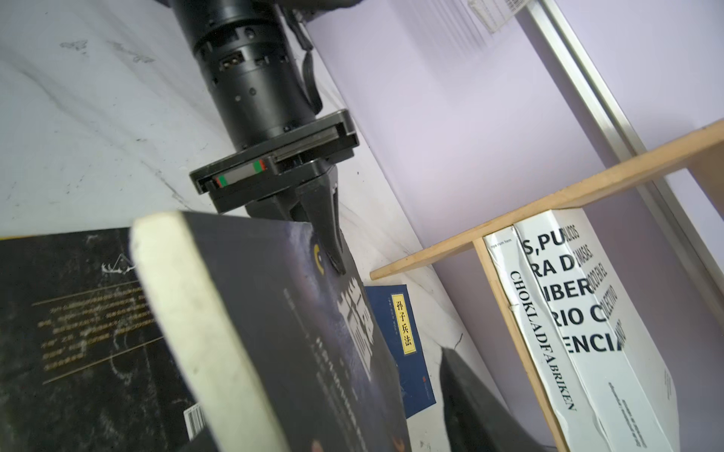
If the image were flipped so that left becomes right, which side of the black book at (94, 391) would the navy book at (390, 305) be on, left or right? left
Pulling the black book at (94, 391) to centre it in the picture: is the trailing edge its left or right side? left
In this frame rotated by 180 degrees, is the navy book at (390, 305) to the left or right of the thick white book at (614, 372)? right
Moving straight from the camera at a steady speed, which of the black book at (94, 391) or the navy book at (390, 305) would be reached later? the navy book
